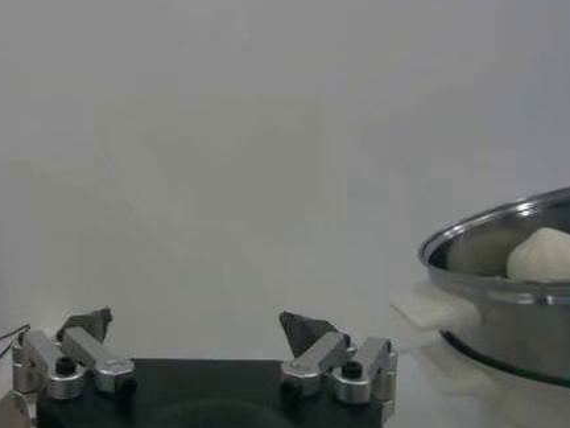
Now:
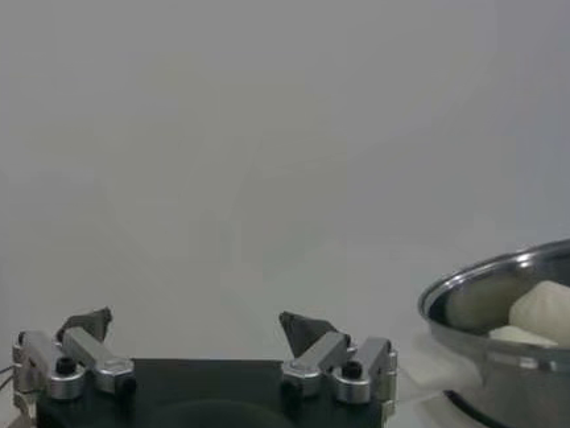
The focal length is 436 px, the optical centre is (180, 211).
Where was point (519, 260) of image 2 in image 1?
[519, 209]
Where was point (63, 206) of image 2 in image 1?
[61, 170]
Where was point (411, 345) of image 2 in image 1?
[411, 292]
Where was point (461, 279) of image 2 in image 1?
[461, 229]
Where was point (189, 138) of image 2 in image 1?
[186, 97]
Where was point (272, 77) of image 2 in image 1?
[270, 33]
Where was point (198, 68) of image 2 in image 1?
[195, 24]
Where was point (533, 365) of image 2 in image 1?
[531, 301]
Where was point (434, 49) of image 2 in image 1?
[436, 0]
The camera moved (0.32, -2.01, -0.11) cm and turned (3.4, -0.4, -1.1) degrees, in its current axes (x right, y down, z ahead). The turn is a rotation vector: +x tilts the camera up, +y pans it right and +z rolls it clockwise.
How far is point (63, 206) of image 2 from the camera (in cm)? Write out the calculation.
In image 1: (61, 170)
Lens distortion: small
With the camera's turn undone = (61, 170) rotated by (-3.4, 0.4, 1.1) degrees = (65, 194)
Shift in y = 194 - 206 = -12 px
Pixels from centre = 194 - 211 = -17 px
Depth = (focal length · move down - pixels from centre · move ahead) / shift = (436 · (-2.01) - (-17) · (-0.11)) / (-12) = (-876.36 - 1.87) / (-12) = -878.23 / (-12) = 73.2 cm
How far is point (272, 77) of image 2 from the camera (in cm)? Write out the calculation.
In image 1: (270, 33)
Lens distortion: small
With the camera's turn undone = (270, 33) rotated by (-3.4, 0.4, 1.1) degrees = (274, 64)
Shift in y = 64 - 77 = -13 px
Pixels from centre = 64 - 211 = -147 px
Depth = (focal length · move down - pixels from centre · move ahead) / shift = (436 · (-2.01) - (-147) · (-0.11)) / (-13) = (-876.36 - 16.17) / (-13) = -892.53 / (-13) = 68.7 cm
